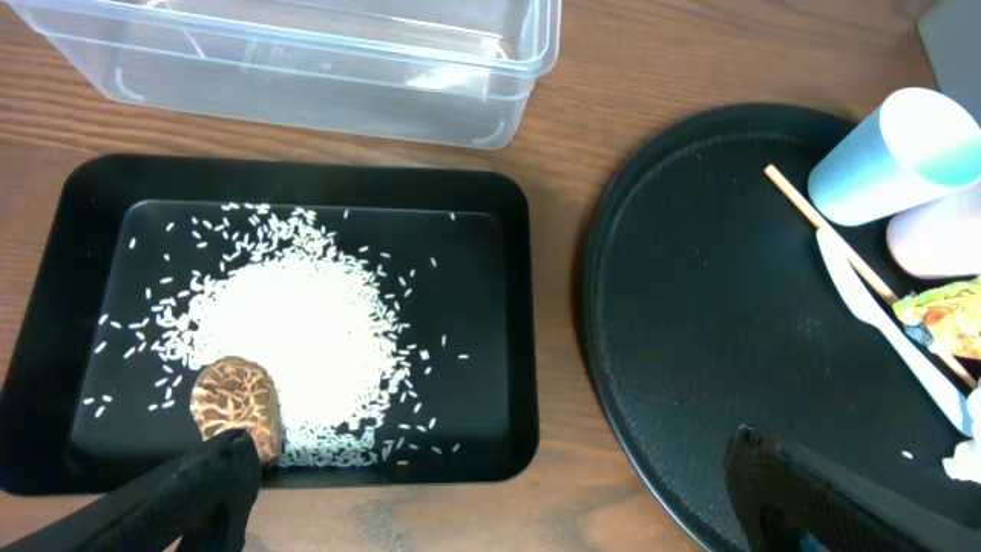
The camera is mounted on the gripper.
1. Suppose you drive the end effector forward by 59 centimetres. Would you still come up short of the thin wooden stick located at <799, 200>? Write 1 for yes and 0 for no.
0
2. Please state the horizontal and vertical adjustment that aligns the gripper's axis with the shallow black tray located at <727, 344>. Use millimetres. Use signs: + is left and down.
(-161, 121)
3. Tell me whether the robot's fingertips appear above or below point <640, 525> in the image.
above
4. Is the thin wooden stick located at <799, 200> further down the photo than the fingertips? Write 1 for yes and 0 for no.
0
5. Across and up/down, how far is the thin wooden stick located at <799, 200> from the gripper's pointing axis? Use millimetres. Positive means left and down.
(-238, 44)
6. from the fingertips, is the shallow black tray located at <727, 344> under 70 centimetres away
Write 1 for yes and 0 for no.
1
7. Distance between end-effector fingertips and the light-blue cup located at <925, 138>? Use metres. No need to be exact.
0.42
